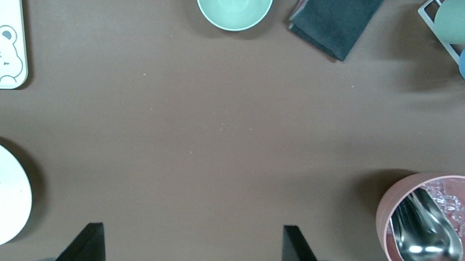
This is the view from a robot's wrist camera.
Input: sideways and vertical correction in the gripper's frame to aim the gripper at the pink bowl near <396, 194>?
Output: right by 305 mm / down by 95 mm
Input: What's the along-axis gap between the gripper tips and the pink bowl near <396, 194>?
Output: around 311 mm
